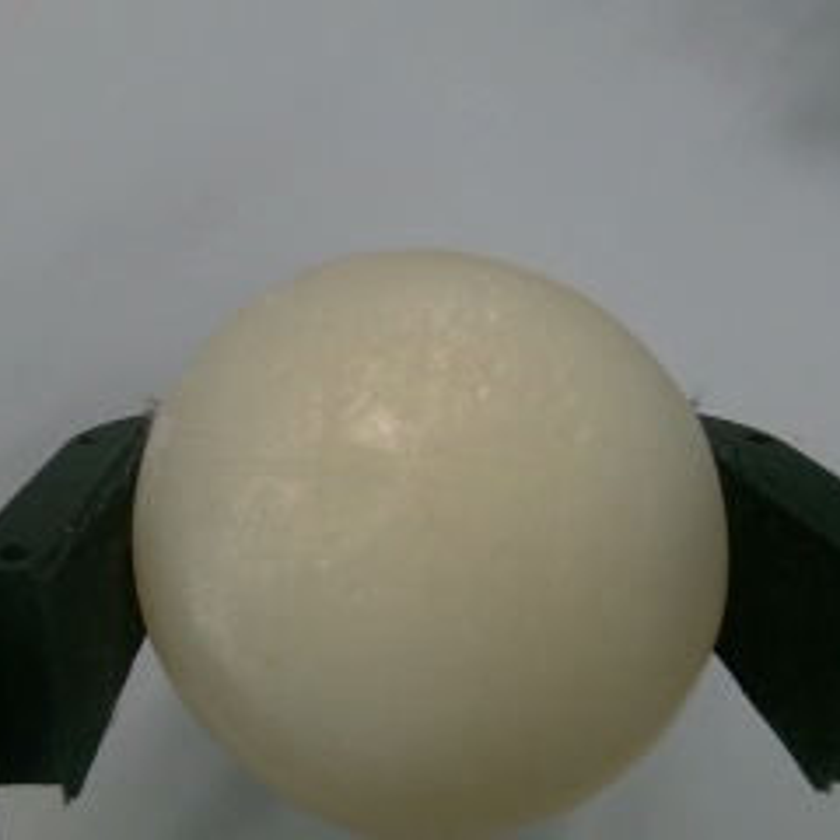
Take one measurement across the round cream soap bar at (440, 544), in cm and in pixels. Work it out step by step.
True span ≈ 5.7 cm
Opposite edges: (134, 544), (722, 544)
Apparent span = 722 − 134 = 588 px
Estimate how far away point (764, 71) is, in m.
0.22
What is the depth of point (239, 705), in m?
0.07
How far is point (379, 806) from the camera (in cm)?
6.5
